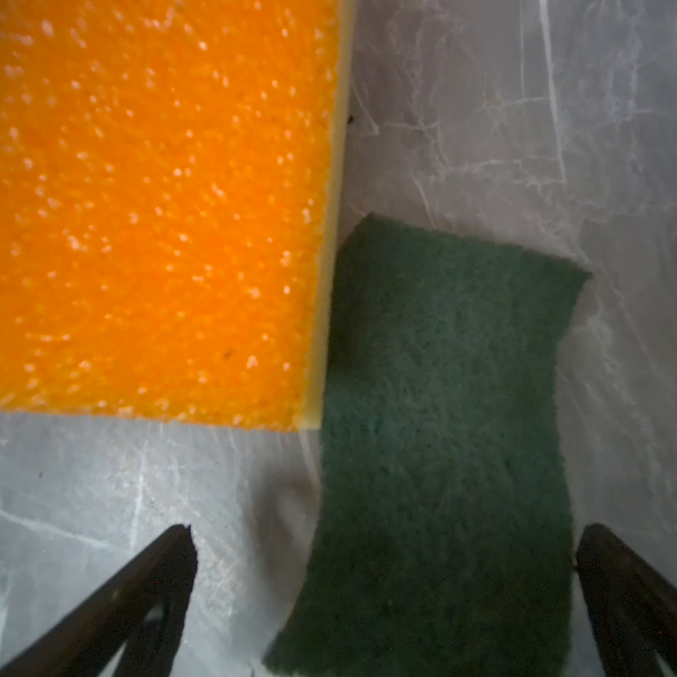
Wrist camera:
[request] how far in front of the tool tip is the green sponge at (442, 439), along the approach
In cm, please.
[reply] About 1.5 cm
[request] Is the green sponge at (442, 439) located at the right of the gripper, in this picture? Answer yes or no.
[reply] Yes
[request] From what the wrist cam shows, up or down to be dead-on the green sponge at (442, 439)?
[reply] Up
